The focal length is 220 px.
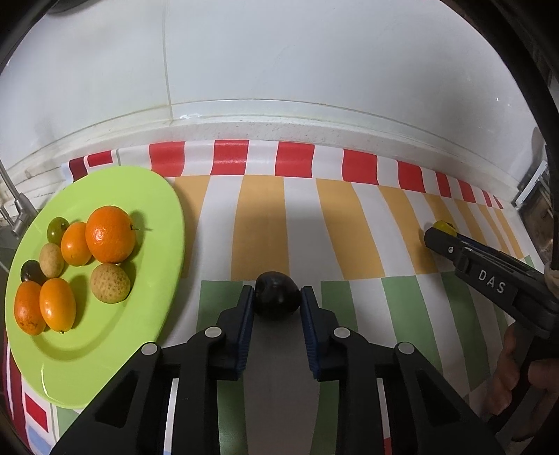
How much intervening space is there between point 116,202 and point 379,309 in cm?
23.2

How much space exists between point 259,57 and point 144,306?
0.711 feet

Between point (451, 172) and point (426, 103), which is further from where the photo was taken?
point (451, 172)

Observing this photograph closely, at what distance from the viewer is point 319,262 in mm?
149

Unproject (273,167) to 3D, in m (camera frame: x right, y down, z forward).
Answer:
(-0.004, -0.070, 0.206)

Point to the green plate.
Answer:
(104, 354)

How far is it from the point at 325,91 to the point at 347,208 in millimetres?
122

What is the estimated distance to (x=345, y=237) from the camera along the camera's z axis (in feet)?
0.539

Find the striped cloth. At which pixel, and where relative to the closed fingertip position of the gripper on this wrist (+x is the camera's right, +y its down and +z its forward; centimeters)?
(258, 224), offset (-1.4, -4.5, 3.4)

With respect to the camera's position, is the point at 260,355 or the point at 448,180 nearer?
the point at 260,355

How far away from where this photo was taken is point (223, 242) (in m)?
0.152

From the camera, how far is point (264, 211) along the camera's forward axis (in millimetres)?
173

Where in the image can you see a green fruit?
(57, 229)

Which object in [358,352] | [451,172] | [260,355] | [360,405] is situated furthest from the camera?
[451,172]

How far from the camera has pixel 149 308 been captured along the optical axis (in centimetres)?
10.0

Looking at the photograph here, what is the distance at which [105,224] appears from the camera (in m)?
0.103

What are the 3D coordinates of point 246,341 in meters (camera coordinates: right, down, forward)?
(-0.013, 0.045, 0.086)

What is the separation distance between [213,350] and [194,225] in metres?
0.110

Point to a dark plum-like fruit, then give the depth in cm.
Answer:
(277,296), 10.7 cm

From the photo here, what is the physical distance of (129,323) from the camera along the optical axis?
9.5 centimetres

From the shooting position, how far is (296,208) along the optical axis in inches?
6.99
